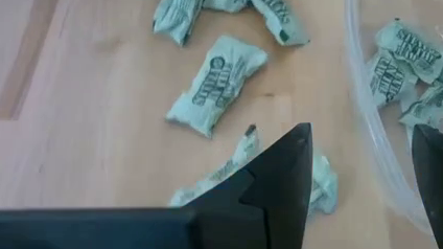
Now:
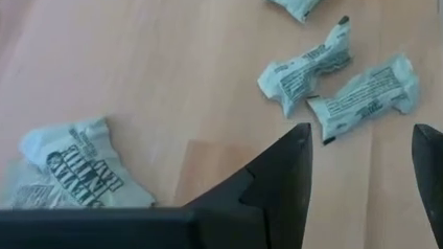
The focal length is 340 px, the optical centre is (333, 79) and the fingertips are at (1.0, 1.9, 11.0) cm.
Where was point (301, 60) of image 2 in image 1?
[208, 182]
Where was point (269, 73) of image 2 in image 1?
[176, 201]
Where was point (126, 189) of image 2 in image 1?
out of view
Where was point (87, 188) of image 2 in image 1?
out of view
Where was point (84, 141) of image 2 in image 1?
out of view
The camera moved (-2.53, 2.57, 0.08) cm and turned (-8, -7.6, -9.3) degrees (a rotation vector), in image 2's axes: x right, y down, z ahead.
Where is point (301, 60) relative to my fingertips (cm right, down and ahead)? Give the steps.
In image 1: (208, 182)
Lens distortion: small
Without the rotation = (208, 182) rotated by (8, 7.6, 9.3) degrees = (250, 113)
Shift in y = 113 - 60 = 53 px
Pixels from centre = 113 - 79 = 34 px
Depth = (focal length · move down - pixels from centre · move ahead) / shift = (340 · 2.57 - 34 · 0.08) / 53 = (873.8 - 2.72) / 53 = 871.08 / 53 = 16.4 cm
Right of the camera = (x - centre x) · depth / focal length = (301 - 333) · 16.4 / 340 = -1.5 cm
Down from the camera = (y - centre y) · depth / focal length = (60 - 79) · 16.4 / 340 = -0.9 cm
From the fingertips = (right, down, depth) - fingertips = (-1.5, -0.9, 16.4) - (1.0, 1.9, 11.0) = (-2.5, -2.8, 5.4) cm
Between the fingers? no
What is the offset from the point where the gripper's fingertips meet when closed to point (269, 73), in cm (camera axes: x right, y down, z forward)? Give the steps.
In image 1: (176, 201)
Lens distortion: small
Without the rotation = (176, 201) rotated by (8, 7.6, 9.3) degrees = (220, 124)
Shift in y = 124 - 73 = 51 px
Pixels from centre = 124 - 79 = 45 px
Depth = (focal length · move down - pixels from centre · move ahead) / shift = (340 · 2.57 - 45 · 0.08) / 51 = (873.8 - 3.6) / 51 = 870.2 / 51 = 17.1 cm
Right of the camera = (x - centre x) · depth / focal length = (269 - 333) · 17.1 / 340 = -3.2 cm
Down from the camera = (y - centre y) · depth / focal length = (73 - 79) · 17.1 / 340 = -0.3 cm
From the fingertips = (right, down, depth) - fingertips = (-3.2, -0.3, 17.1) - (1.0, 1.9, 11.0) = (-4.2, -2.2, 6.1) cm
Between the fingers? no
